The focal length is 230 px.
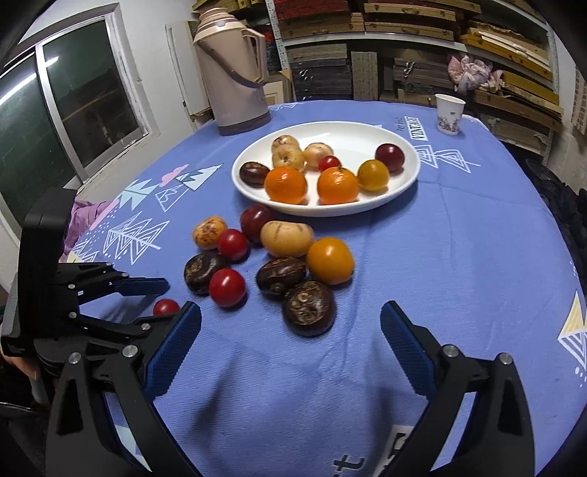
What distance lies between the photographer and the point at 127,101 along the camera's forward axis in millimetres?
986

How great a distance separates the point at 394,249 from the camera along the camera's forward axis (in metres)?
0.197

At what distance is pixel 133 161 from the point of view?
3.670ft

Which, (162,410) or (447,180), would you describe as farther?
(447,180)

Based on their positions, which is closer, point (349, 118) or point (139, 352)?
point (139, 352)

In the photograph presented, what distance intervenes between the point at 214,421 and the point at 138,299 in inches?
6.48

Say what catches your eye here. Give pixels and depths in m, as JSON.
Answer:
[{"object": "dark brown fruit", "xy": [308, 313], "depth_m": 0.150}]

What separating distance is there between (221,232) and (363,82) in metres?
1.418

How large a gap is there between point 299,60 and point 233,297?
1.546 meters

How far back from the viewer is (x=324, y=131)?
0.371 m

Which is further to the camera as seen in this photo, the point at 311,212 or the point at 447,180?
the point at 447,180

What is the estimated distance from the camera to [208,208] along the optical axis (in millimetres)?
306

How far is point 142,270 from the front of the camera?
0.241m

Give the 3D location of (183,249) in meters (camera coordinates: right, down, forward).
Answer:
(-0.130, 0.010, 0.254)

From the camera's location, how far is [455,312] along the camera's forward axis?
140 millimetres

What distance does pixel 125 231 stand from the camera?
320 millimetres

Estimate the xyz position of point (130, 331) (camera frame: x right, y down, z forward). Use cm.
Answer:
(-11.4, 6.4, 12.1)

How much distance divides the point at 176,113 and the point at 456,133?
1.639 m
